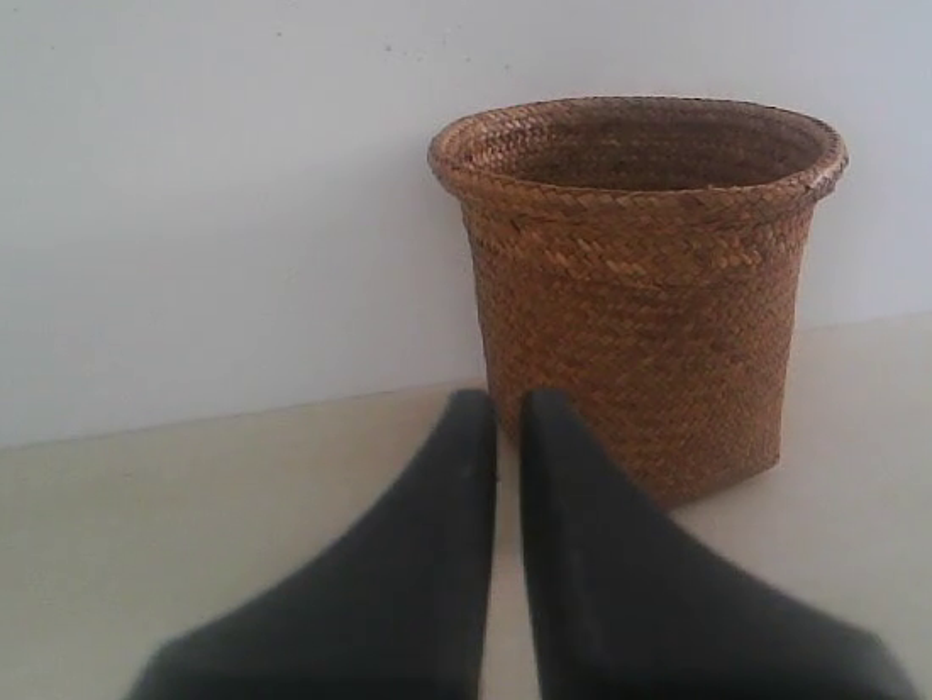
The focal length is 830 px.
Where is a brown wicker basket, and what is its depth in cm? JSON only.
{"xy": [637, 226], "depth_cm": 43.0}
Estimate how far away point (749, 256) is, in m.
0.461
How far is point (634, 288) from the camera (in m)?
0.458
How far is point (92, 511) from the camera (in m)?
0.547
